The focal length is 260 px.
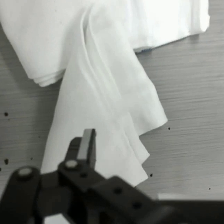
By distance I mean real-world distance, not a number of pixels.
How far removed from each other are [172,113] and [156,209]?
21.7 centimetres

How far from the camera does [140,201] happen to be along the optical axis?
0.282 feet

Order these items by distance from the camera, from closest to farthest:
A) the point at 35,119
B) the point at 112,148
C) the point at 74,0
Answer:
the point at 74,0, the point at 112,148, the point at 35,119

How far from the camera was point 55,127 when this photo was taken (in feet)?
0.809

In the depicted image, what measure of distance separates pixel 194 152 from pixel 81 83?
0.166 m

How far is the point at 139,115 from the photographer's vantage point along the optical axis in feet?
0.876

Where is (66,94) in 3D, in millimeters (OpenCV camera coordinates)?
(-42, -16, 237)

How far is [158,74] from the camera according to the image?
0.274 m

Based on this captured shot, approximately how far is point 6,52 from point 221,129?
25.1 cm

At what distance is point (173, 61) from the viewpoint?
27.1 centimetres

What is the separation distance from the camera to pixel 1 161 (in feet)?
0.975

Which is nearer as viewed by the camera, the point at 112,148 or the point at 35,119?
the point at 112,148

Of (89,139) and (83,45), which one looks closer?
(89,139)

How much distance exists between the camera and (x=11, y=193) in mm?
94

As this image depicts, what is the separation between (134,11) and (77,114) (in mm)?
109

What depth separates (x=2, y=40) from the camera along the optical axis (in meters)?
0.256

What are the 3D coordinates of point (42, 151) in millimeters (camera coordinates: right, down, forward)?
(-80, 46, 296)

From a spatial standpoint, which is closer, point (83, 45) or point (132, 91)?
point (83, 45)

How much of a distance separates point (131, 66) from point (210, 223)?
18.0cm

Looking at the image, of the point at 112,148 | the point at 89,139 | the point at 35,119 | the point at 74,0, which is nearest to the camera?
the point at 89,139

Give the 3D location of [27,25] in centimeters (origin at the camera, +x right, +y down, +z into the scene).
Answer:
(-7.6, -7.7, 23.0)

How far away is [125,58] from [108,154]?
9.5cm

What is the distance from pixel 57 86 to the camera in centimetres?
27.4
